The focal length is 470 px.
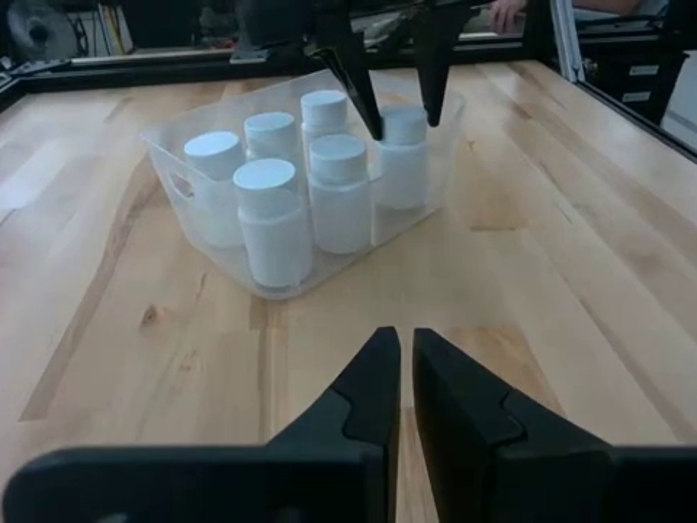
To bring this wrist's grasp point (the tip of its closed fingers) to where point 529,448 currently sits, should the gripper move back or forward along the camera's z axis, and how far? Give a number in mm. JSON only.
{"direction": "back", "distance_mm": 54}

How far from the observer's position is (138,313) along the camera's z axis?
296mm

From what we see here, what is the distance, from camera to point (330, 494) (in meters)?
0.035

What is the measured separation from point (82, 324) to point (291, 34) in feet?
0.714

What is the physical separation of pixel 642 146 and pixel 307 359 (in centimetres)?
39.3

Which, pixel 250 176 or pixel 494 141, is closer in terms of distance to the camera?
pixel 250 176

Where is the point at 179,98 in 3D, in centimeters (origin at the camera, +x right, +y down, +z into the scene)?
(-22.2, -21.5, 62.5)

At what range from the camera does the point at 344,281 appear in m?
0.311

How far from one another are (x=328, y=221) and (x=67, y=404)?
0.572 ft

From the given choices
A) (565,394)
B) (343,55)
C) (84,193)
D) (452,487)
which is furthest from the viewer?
(84,193)

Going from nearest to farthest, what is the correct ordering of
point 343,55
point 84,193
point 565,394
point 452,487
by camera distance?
point 452,487, point 565,394, point 343,55, point 84,193

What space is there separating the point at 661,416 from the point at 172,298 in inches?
11.10

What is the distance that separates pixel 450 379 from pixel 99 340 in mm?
261

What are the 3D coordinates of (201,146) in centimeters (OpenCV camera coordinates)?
(-9.3, -7.3, 30.1)

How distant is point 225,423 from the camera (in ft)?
0.750

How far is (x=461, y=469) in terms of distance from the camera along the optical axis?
0.068 metres

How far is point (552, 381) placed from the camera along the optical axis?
23.8 cm

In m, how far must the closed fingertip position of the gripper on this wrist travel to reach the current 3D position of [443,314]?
0.177

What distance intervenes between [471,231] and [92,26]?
12.761 ft

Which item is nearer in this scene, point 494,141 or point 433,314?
point 433,314

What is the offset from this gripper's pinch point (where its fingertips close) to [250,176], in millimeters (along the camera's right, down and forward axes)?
(-68, -68, 155)

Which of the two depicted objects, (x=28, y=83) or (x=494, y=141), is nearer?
(x=494, y=141)

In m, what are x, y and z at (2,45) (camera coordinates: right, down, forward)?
(-2.407, -1.502, 3.329)

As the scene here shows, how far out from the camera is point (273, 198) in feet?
0.849

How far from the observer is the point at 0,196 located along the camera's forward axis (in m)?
0.429

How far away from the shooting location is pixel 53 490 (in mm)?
35

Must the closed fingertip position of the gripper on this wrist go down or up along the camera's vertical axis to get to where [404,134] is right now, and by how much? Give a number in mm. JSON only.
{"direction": "up", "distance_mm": 106}
